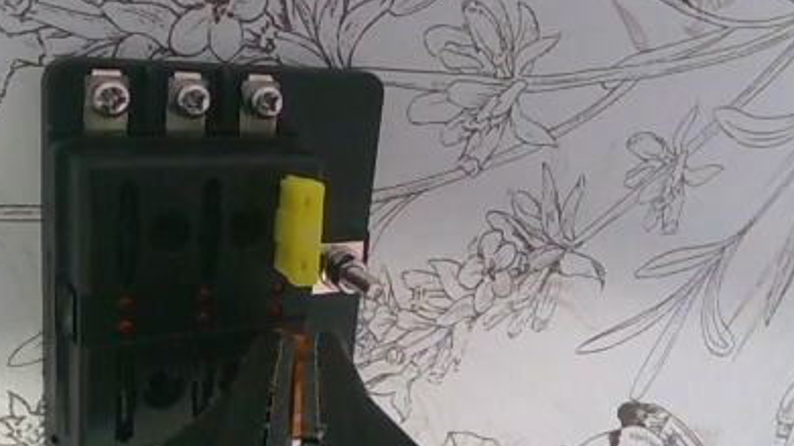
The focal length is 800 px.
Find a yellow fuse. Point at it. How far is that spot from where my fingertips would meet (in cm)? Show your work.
Where the fingertips would meet: at (274, 352), depth: about 14.9 cm
Yellow fuse: at (301, 209), depth: about 14.3 cm
Forward = object depth - fingertip depth = 14.3 - 14.9 = -0.6 cm
Right of the fingertips: about 0.5 cm
Down from the fingertips: about -2.6 cm
Total distance = sqrt(forward^2 + right^2 + down^2) = sqrt((-0.6)^2 + 0.5^2 + (-2.6)^2) = 2.7 cm
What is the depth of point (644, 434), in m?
0.270
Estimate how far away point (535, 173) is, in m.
0.208
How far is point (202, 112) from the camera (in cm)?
14.6
